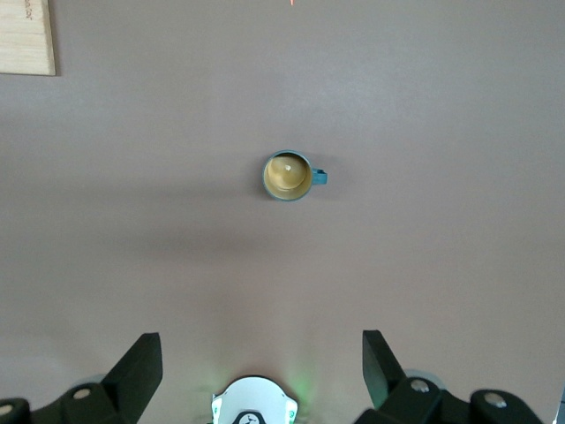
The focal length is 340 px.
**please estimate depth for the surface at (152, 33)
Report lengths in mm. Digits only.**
580

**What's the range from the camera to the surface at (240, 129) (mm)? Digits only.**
617

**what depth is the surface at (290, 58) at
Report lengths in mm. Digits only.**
586

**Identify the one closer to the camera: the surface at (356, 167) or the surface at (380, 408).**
surface at (380, 408)

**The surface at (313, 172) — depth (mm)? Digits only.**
600

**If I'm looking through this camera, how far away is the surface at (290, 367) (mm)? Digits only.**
738

